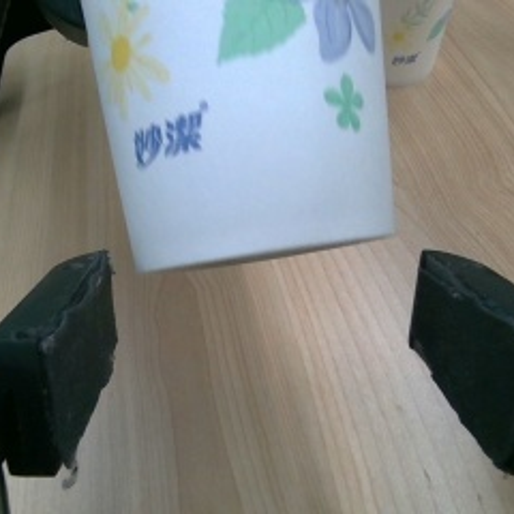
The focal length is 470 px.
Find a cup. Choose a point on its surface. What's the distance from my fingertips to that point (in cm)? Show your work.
Where the fingertips would meet: pixel (263, 284), depth ~ 11.2 cm
Cup: pixel (240, 80), depth ~ 7.2 cm
Ahead = object depth - fingertip depth = 7.2 - 11.2 = -4.0 cm
Right of the fingertips ~ -0.7 cm
Down from the fingertips ~ -3.4 cm
Straight-line distance = sqrt(ahead**2 + right**2 + down**2) = sqrt((-4.0)**2 + (-0.7)**2 + (-3.4)**2) = 5.3 cm
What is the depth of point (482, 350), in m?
0.07
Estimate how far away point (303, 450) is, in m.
0.18
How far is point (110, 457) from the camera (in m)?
0.19
